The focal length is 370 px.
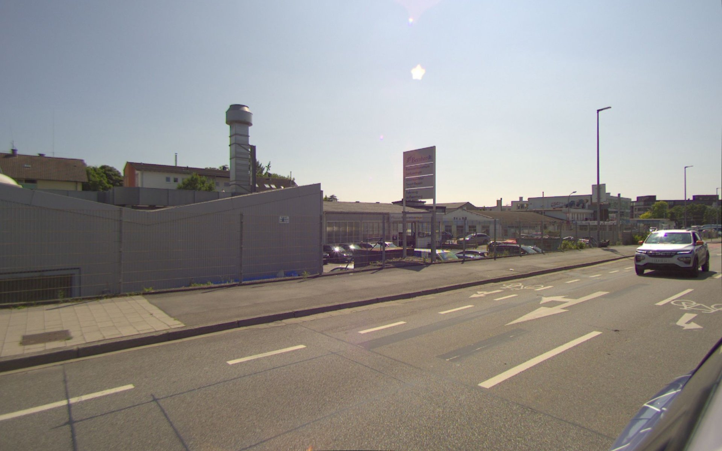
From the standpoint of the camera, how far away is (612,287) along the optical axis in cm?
947

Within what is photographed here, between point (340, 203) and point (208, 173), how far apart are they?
31700 millimetres

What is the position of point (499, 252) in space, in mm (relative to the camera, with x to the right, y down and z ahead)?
(6509, 1360, 16954)

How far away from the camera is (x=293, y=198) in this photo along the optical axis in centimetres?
1565

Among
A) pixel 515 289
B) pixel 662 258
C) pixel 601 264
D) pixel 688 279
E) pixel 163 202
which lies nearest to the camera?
pixel 515 289

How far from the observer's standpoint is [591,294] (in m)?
8.53

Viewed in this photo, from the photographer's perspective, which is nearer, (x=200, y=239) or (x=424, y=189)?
(x=200, y=239)

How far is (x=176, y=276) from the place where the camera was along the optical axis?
12715 mm

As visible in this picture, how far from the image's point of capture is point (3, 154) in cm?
5435

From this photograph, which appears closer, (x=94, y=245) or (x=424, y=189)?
(x=94, y=245)

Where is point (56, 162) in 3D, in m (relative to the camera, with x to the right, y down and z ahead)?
(-46.05, -8.70, 57.38)

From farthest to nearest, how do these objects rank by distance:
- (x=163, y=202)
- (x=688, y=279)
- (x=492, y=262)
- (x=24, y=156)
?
(x=24, y=156)
(x=163, y=202)
(x=492, y=262)
(x=688, y=279)

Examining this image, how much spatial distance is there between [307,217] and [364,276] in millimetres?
6222

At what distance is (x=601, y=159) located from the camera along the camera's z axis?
83.5 feet

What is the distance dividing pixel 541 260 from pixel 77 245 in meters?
16.9

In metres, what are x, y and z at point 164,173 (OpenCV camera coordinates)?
(-32.73, -7.90, 63.84)

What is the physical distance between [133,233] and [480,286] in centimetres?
1065

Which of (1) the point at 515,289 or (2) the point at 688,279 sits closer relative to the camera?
(1) the point at 515,289

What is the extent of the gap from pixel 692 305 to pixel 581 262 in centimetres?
909

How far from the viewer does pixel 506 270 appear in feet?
41.0

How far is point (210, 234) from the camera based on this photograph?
530 inches

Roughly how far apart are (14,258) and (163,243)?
364 centimetres

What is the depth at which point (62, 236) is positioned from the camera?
35.2 ft
